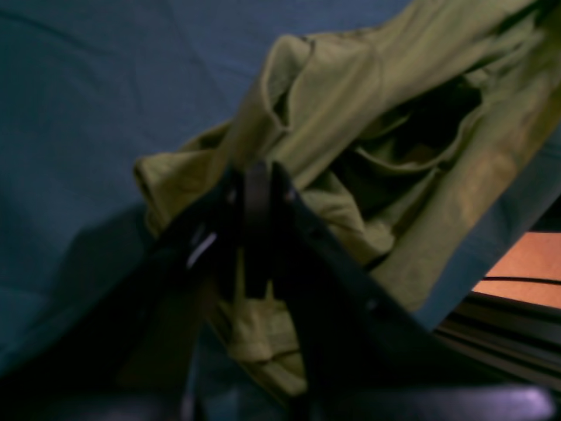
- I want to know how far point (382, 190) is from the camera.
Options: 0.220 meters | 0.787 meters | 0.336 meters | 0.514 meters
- 0.220 meters
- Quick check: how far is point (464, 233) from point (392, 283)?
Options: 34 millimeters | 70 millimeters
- 70 millimeters
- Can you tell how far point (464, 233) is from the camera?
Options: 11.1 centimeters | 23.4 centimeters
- 23.4 centimeters
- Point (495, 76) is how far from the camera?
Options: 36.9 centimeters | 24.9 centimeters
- 24.9 centimeters
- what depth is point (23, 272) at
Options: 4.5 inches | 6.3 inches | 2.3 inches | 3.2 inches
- 6.3 inches
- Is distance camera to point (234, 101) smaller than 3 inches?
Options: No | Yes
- No
